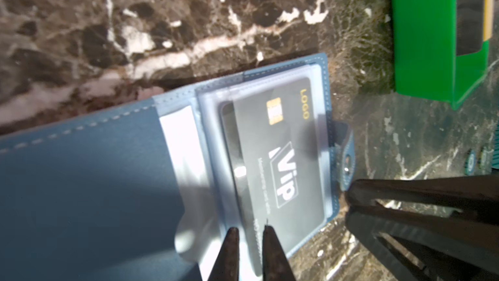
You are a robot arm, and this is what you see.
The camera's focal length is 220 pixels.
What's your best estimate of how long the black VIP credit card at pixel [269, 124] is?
86 millimetres or so.
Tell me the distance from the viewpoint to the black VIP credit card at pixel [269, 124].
Roughly 105 millimetres from the viewpoint.
